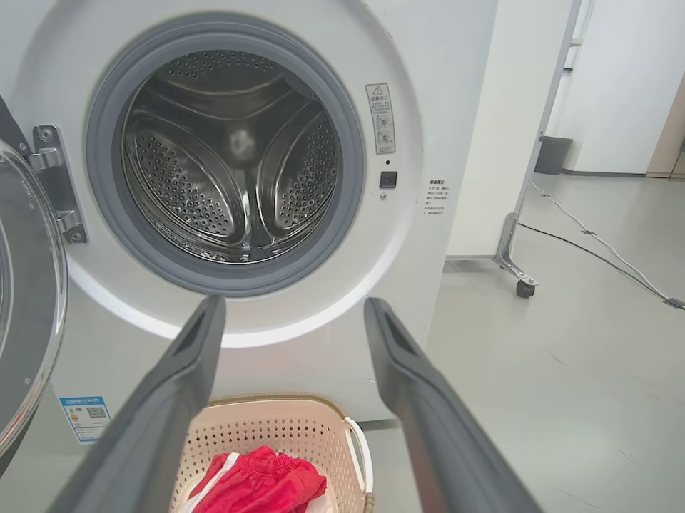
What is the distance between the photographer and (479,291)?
4.041 feet

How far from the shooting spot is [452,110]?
15.90 inches

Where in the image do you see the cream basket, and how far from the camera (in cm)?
(272, 420), 51.6 cm

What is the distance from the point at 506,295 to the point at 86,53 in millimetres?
1249

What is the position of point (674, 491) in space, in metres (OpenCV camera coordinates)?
(0.587, 0.416, 0.625)

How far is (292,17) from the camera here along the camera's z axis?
358 millimetres

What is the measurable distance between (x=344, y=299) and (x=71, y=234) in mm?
362

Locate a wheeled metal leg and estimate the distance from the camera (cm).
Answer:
(524,281), 120.5 cm

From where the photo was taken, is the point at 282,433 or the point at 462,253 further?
the point at 462,253

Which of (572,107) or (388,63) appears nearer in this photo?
(388,63)

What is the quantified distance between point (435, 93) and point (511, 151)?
82.9cm

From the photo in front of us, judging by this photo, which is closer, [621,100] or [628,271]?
[628,271]

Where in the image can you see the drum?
[229,164]

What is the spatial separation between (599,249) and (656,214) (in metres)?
1.008

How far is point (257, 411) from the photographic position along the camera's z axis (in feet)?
1.651

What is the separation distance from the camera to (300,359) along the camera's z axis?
0.527 meters

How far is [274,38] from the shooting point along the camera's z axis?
0.365 metres

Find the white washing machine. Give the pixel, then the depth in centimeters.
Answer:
[451, 86], 39.4 centimeters

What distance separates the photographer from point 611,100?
2983 millimetres

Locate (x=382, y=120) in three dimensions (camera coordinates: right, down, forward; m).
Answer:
(0.042, -0.151, 0.400)

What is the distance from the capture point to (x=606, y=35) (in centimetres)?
277.0
